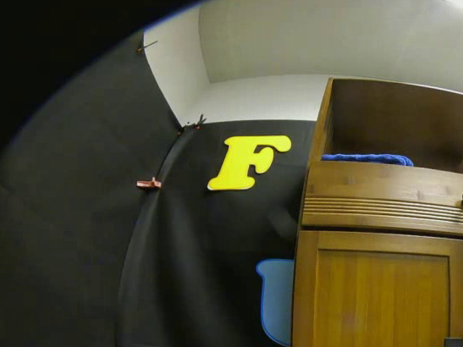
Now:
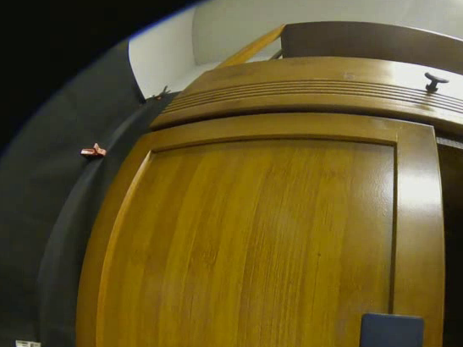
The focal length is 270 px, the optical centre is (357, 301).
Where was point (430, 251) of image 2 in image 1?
[461, 307]
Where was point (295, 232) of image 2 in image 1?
[412, 302]
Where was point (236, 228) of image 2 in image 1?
[387, 300]
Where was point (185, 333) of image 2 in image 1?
[369, 344]
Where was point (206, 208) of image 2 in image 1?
[371, 290]
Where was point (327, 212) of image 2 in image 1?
[423, 293]
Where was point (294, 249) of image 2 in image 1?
[412, 309]
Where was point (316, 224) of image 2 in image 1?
[419, 299]
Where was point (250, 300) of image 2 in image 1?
[397, 329]
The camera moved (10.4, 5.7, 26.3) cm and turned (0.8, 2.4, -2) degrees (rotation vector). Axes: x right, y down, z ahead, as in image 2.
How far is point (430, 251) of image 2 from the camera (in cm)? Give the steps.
Same point in image 1: (461, 307)
Lens distortion: too large to triangulate
Estimated depth ≈ 16.1 cm
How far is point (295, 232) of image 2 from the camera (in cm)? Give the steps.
Same point in image 1: (412, 302)
Lens distortion: too large to triangulate
Estimated depth ≈ 15.6 cm
